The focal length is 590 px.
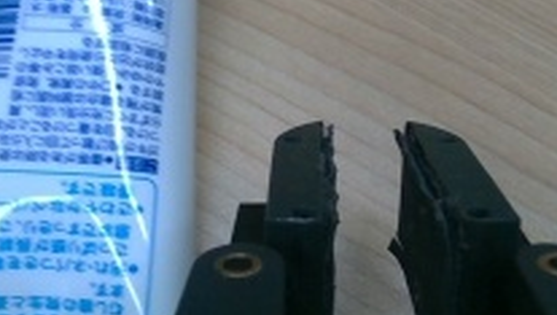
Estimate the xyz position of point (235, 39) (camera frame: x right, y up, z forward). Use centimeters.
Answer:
(-1.1, 3.0, 14.6)

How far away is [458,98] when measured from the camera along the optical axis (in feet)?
0.465

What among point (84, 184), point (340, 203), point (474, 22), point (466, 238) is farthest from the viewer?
point (474, 22)

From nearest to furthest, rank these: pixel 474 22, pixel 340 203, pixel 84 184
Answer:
pixel 84 184 → pixel 340 203 → pixel 474 22

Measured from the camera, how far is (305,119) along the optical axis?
0.138 metres

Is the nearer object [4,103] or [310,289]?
[310,289]

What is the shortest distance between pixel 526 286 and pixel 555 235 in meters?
0.073

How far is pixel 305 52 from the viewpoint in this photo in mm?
145

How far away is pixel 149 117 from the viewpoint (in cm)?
11.0

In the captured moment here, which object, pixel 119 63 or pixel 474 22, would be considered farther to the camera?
pixel 474 22

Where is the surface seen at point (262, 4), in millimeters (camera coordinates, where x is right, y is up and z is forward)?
(-4, 40, 151)

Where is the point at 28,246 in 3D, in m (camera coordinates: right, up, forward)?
(-0.043, -0.015, 0.103)

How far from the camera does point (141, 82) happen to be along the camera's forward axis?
11.1cm

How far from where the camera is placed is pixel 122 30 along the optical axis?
0.111 meters

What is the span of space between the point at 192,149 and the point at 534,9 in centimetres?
10.1

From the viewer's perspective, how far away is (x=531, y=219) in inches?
5.12

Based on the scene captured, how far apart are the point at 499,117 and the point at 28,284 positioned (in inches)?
4.26

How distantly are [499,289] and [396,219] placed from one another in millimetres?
57

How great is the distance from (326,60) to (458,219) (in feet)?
0.260

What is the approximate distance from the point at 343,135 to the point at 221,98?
0.098 ft

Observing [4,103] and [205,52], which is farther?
[205,52]

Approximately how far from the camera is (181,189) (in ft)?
0.370

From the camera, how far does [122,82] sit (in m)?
0.109
